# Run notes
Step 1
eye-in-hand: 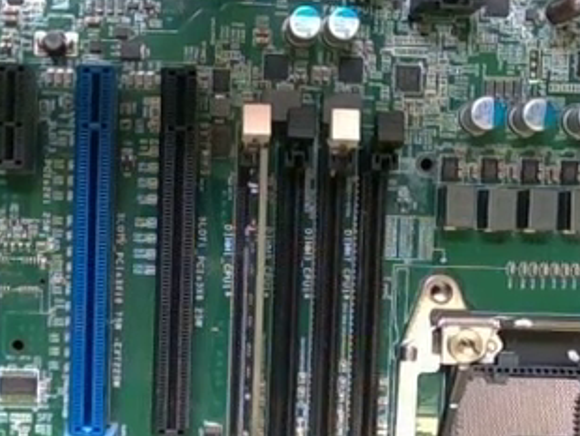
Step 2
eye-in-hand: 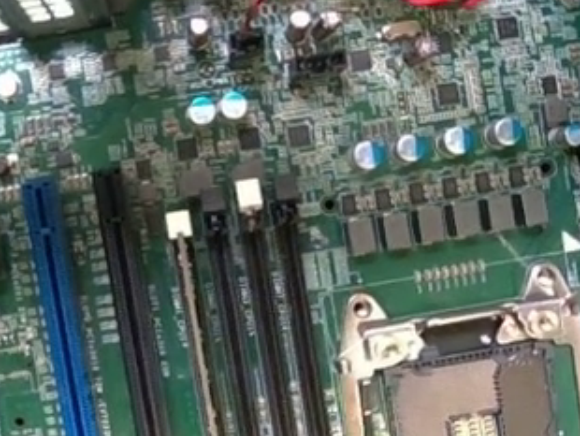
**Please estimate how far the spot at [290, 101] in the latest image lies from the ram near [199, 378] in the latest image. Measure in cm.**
9

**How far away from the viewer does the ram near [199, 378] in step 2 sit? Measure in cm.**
22

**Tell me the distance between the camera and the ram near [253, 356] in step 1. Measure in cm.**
18

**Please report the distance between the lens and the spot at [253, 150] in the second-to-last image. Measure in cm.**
17

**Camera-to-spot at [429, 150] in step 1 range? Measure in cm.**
19

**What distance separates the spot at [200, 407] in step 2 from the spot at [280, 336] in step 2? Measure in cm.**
3

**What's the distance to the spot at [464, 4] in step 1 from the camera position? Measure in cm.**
19

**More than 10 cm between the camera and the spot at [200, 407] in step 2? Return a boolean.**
True

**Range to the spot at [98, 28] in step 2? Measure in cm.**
22

